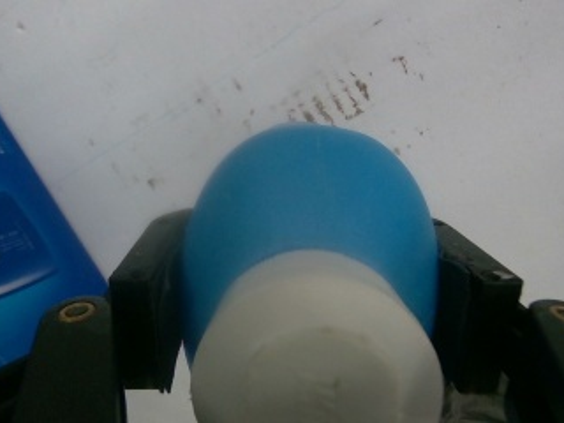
1. Let me know the depth of pixel (110,168).
299 mm
2. Does the gap between the lens and pixel (522,59) exceed 500 mm? True or false?
false
3. what is distance of pixel (106,134) to the camera
294 mm
